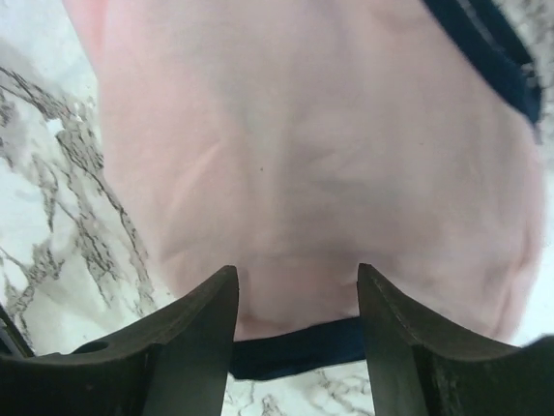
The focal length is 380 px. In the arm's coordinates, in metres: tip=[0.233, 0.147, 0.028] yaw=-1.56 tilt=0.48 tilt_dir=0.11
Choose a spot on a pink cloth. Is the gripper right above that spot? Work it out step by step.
Pink cloth: pixel (300, 135)
Where the gripper would land: (299, 257)
Gap right in the picture ≈ 0.003 m
Gap up in the picture ≈ 0.051 m
Picture right, in the arm's axes = (cos(yaw), sin(yaw)) = (cos(-1.56), sin(-1.56)) = (0.011, -1.000)
Picture up, in the arm's axes = (-sin(yaw), cos(yaw)) = (1.000, 0.011)
Move = gap right · picture right + gap up · picture up = 0.003 · (0.011, -1.000) + 0.051 · (1.000, 0.011) = (0.051, -0.002) m
Goal = tip + move = (0.233, 0.147) + (0.051, -0.002) = (0.284, 0.145) m
Distance to move = √(0.051² + (-0.002)²) = 0.051 m
Lined up (within 0.02 m)? 0.051 ≥ 0.02, so no
